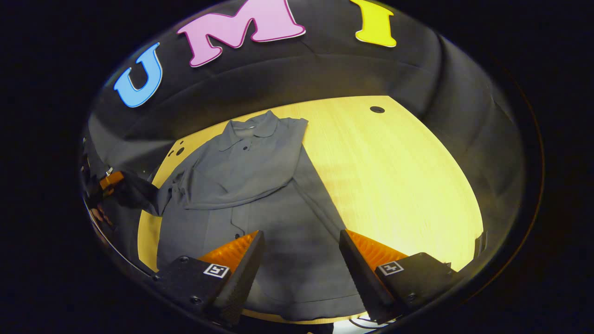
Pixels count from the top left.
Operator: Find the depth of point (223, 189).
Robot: approx. 31.2 cm
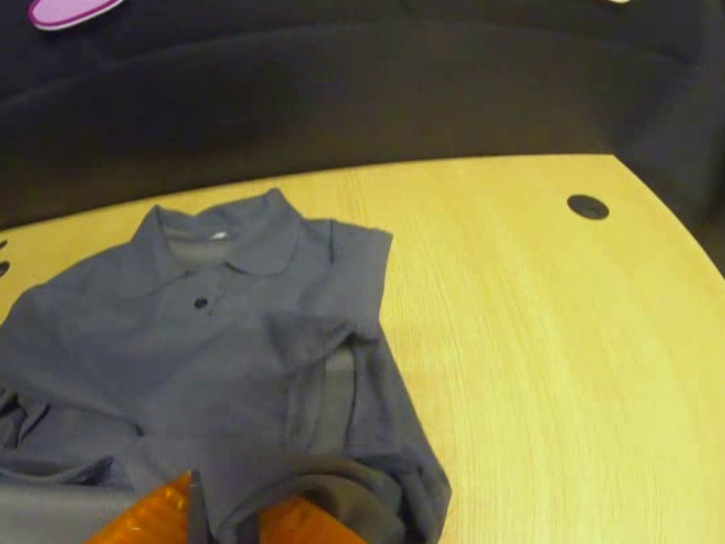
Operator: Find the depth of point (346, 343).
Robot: approx. 28.8 cm
